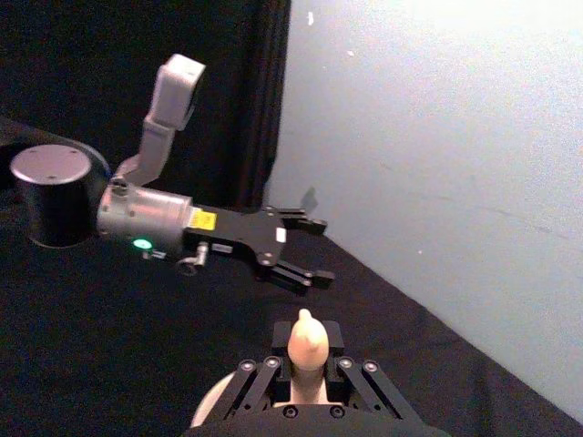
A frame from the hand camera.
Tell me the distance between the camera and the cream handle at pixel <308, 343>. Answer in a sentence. In this image, the depth of the cream handle at pixel <308, 343> is roughly 13.8 centimetres.
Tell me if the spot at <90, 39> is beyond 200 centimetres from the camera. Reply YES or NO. NO.
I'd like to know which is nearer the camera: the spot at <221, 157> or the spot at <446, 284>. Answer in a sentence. Depth-wise, of the spot at <221, 157> and the spot at <446, 284>, the nearer is the spot at <446, 284>.
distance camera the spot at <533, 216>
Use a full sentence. The camera's distance to the spot at <533, 216> comes out to 41.6 centimetres.
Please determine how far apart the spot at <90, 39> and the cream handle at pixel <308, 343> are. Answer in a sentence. Measured in 3D, the distance from the spot at <90, 39> to the cream handle at pixel <308, 343> is 86.5 centimetres.
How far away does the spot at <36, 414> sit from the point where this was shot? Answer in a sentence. The camera sees the spot at <36, 414> at a depth of 28.2 centimetres.
